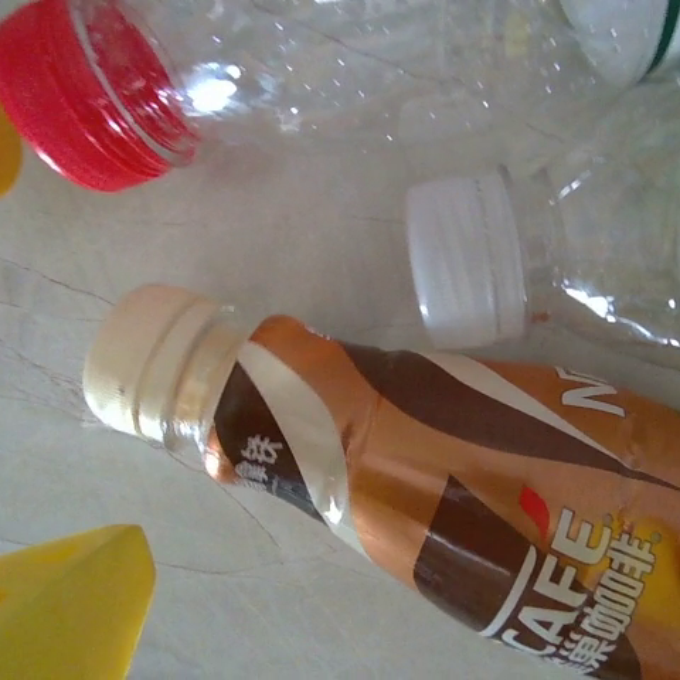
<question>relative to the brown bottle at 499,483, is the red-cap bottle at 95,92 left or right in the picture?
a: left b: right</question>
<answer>a</answer>
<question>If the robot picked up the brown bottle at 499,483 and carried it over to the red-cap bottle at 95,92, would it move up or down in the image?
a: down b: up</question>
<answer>b</answer>
